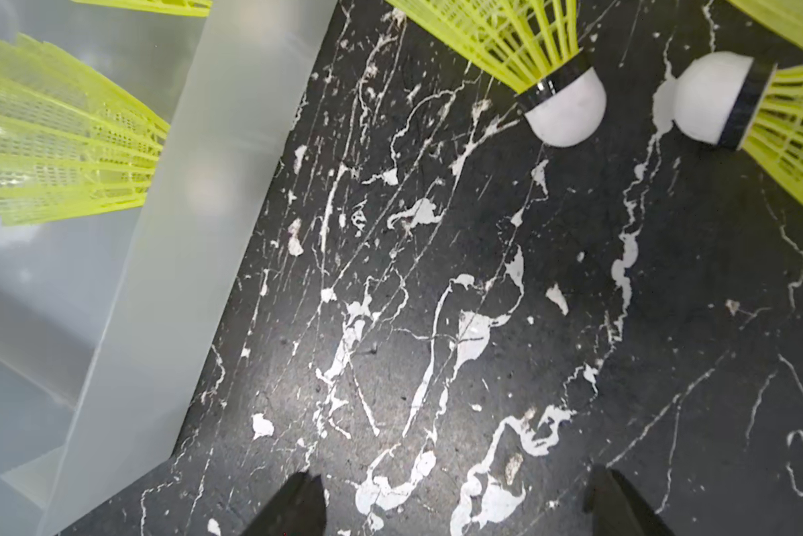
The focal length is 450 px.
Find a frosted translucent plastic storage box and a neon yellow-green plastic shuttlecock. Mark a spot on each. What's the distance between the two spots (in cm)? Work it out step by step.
Frosted translucent plastic storage box: at (21, 344), depth ≈ 21.2 cm
Neon yellow-green plastic shuttlecock: at (57, 142), depth ≈ 14.9 cm
Difference across the image ≈ 10.5 cm
Depth difference = 21.2 − 14.9 = 6.3 cm
Distance = √(difference across the image² + depth difference²) = √(10.5² + 6.3²) = 12.2 cm
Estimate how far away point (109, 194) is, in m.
0.161
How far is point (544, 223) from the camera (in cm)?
16.8
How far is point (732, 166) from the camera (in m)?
0.156
